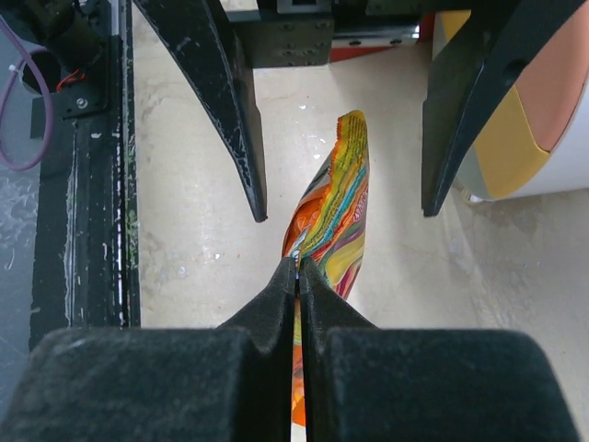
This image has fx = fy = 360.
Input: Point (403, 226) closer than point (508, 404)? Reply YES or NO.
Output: NO
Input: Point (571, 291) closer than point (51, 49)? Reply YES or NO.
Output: YES
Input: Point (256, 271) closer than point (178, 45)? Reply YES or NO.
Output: NO
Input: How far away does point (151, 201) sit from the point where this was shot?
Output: 44.7 centimeters
